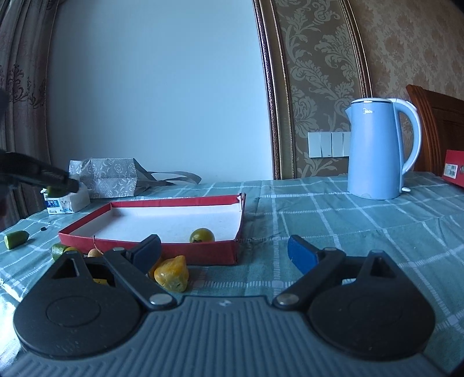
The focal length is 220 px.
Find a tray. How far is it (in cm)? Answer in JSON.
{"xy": [193, 253], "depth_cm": 26.1}
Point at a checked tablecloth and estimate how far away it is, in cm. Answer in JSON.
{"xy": [348, 220], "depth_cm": 33.5}
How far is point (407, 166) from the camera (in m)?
0.369
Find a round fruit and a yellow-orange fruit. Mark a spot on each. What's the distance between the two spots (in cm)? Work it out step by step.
Round fruit: at (202, 235), depth: about 28.8 cm
Yellow-orange fruit: at (171, 274), depth: about 20.9 cm
Gap in the image plane: about 3.6 cm
Depth gap = 28.8 - 20.9 = 7.9 cm
Distance = sqrt(gap in the image plane^2 + depth gap^2) = sqrt(3.6^2 + 7.9^2) = 8.7 cm
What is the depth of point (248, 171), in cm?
84.8
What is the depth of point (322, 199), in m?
0.451
